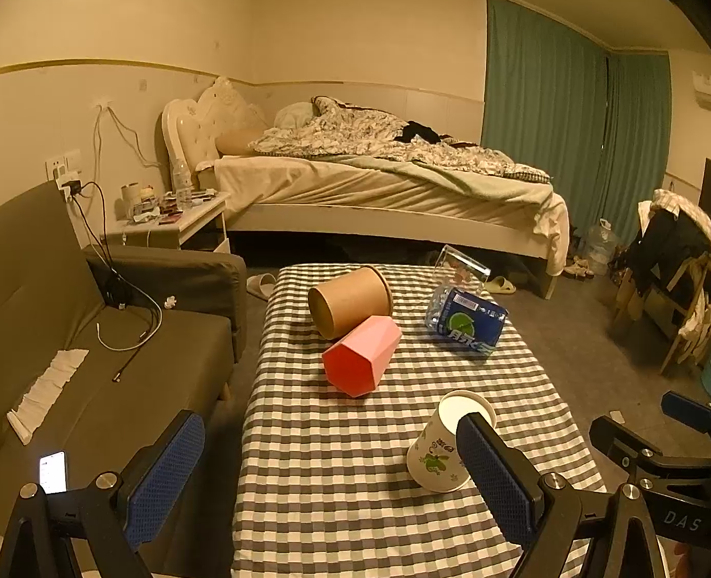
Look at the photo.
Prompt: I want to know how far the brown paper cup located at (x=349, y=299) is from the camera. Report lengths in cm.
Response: 39.6 cm

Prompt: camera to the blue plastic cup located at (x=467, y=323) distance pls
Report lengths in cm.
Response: 40.9 cm

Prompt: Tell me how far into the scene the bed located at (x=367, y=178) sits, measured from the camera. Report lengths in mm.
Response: 1406 mm

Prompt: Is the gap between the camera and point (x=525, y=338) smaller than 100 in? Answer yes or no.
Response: yes

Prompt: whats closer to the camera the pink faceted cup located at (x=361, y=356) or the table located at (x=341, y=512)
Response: the table

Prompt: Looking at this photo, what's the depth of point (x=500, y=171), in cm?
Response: 140.9 cm

